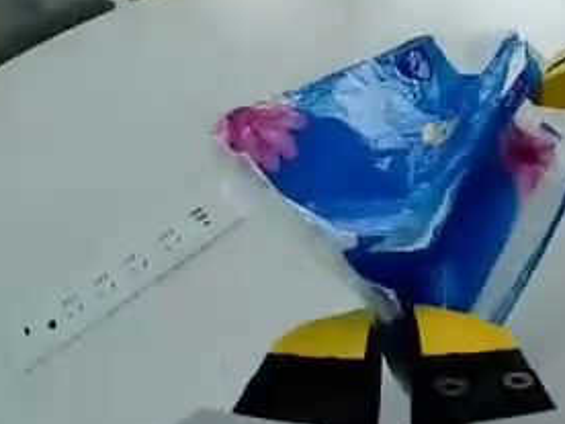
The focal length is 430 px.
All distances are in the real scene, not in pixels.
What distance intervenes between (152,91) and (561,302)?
1.841ft

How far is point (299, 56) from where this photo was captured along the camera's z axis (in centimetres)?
60.5

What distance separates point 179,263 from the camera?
0.41 m

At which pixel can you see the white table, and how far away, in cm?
(33, 164), 50.8 cm

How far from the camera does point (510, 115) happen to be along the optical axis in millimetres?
137

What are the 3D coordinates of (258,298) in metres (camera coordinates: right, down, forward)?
(-0.023, 0.076, 0.377)

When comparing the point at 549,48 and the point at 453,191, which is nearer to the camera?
the point at 453,191

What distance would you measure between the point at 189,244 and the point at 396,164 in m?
0.32

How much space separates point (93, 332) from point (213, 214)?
6.86 inches

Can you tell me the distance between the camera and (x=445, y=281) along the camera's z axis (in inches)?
4.78

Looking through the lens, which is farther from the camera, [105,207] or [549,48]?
[549,48]

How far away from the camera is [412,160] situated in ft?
0.44

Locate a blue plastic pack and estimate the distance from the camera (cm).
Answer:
(392,154), 13.5 cm

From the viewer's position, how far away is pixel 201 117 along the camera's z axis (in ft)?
1.75

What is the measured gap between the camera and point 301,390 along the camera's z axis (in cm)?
8.3

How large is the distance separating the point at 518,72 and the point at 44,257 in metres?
0.46

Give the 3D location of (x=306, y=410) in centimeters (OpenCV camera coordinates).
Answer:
(0.2, 3.8, 7.6)

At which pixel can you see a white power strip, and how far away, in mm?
[125, 277], 399 mm

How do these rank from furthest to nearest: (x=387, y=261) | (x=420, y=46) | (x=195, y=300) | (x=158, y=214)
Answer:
(x=158, y=214) > (x=195, y=300) > (x=420, y=46) > (x=387, y=261)

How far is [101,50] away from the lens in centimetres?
67.4
